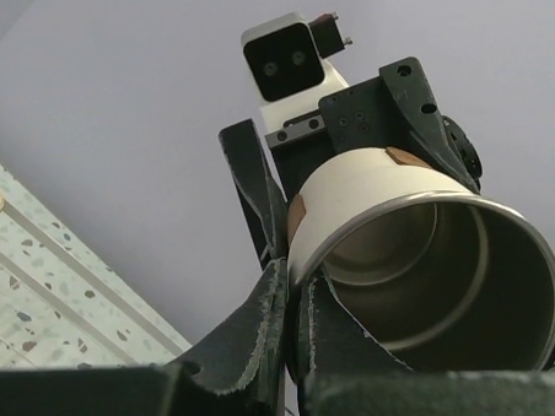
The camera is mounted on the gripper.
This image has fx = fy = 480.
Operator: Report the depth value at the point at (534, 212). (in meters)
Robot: 0.752 meters
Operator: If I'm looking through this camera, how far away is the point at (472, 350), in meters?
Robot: 0.154 meters
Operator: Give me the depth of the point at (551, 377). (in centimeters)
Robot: 3.2 centimeters
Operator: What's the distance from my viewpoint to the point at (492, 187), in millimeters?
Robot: 754 millimeters
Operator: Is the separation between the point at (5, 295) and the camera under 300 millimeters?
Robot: No
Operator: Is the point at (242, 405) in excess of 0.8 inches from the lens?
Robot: Yes
